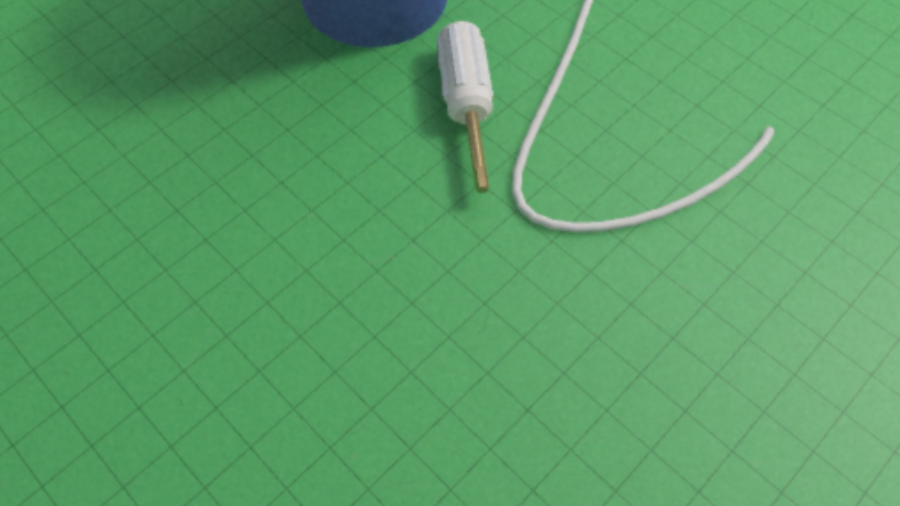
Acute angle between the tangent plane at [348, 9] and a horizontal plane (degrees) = 86
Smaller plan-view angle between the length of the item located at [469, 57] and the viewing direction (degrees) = 8
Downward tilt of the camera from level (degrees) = 61
